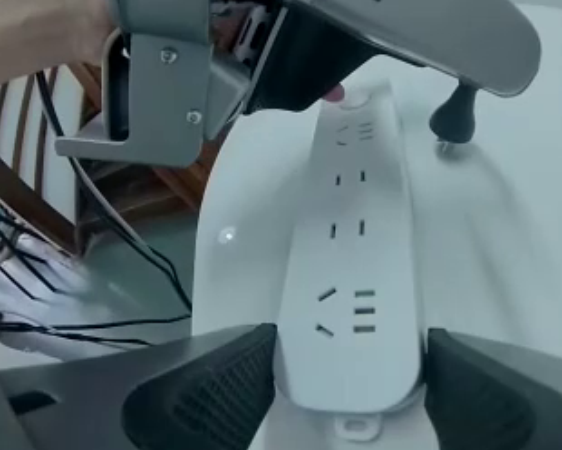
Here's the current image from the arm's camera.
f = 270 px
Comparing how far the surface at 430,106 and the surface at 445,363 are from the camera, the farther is the surface at 430,106.
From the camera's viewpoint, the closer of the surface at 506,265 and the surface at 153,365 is the surface at 153,365.
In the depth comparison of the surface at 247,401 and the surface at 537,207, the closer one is the surface at 247,401.
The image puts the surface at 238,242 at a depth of 19 cm.
